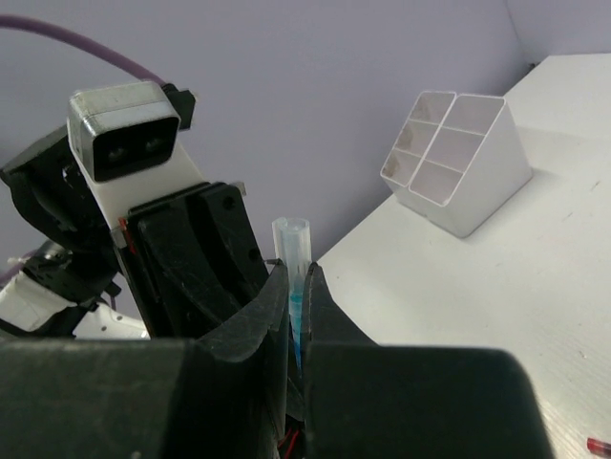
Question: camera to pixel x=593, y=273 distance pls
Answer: The depth of pixel x=593, y=273 is 398mm.

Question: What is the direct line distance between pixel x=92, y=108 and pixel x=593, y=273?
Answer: The straight-line distance between pixel x=92, y=108 and pixel x=593, y=273 is 473mm.

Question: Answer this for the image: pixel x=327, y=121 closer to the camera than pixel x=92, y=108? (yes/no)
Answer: No

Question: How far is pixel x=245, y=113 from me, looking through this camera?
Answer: The depth of pixel x=245, y=113 is 640mm.

